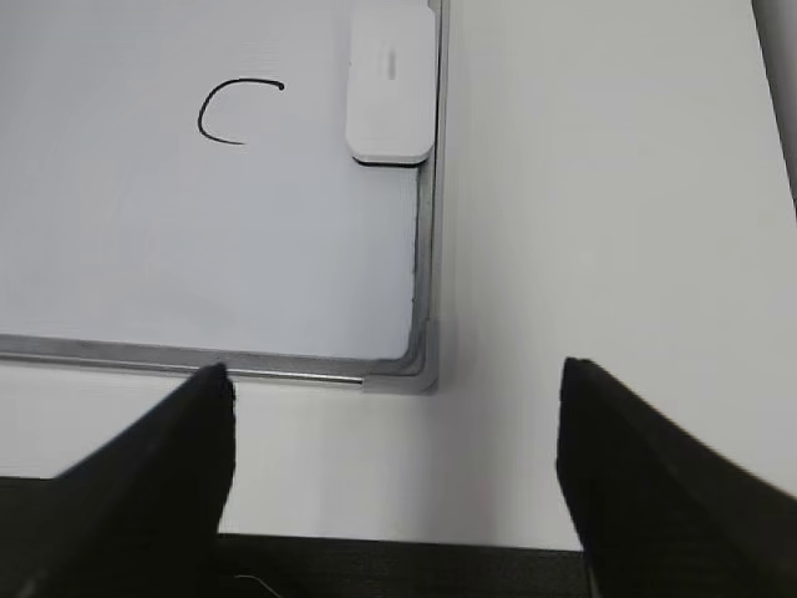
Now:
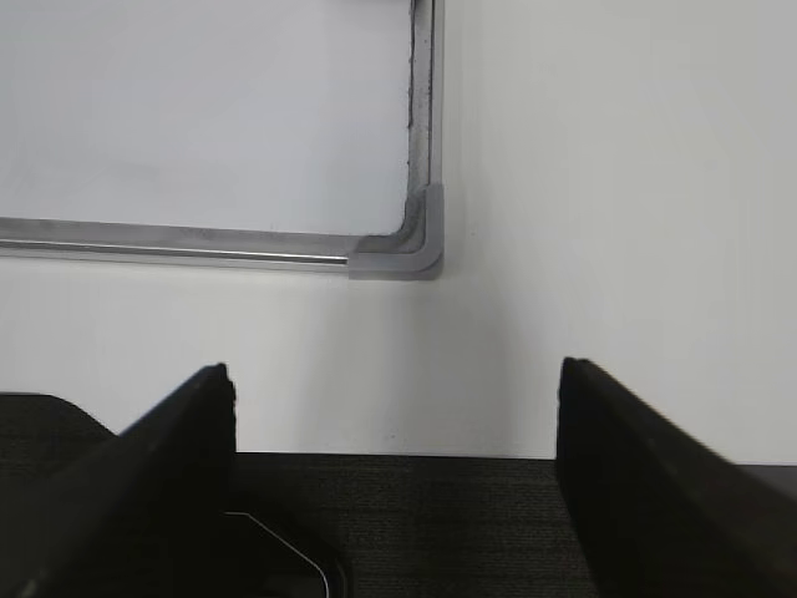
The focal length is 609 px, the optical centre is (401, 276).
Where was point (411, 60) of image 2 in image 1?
[416, 217]
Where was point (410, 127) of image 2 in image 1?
[415, 271]
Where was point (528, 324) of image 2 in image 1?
[506, 435]
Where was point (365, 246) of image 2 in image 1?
[377, 369]
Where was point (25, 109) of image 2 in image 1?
[115, 252]
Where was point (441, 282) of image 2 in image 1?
[438, 396]
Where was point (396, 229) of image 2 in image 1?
[402, 355]
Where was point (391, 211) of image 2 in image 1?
[397, 339]
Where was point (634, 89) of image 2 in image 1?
[593, 241]
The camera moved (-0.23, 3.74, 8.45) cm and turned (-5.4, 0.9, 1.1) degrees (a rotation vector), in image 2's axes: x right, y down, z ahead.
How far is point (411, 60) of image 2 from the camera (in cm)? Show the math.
Match in image 1: (416, 217)
Lens distortion: small
Without the rotation = (416, 217) rotated by (5.4, -0.9, -1.1) degrees = (405, 158)
Parallax in y = 158 − 60 = 98 px
Pixels from centre = 158 − 276 = -118 px
Depth = (focal length × move down − pixels from centre × move ahead) / parallax = (609 × 3.74 − (-118) × 8.45) / 98 = (2277.66 − (-997.1)) / 98 = 3274.76 / 98 = 33.4 cm
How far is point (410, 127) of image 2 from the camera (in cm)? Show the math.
Match in image 1: (415, 271)
Lens distortion: small
Without the rotation = (415, 271) rotated by (5.4, -0.9, -1.1) degrees = (405, 213)
Parallax in y = 213 − 127 = 86 px
Pixels from centre = 213 − 276 = -63 px
Depth = (focal length × move down − pixels from centre × move ahead) / parallax = (609 × 3.74 − (-63) × 8.45) / 86 = (2277.66 − (-532.35)) / 86 = 2810.01 / 86 = 32.7 cm
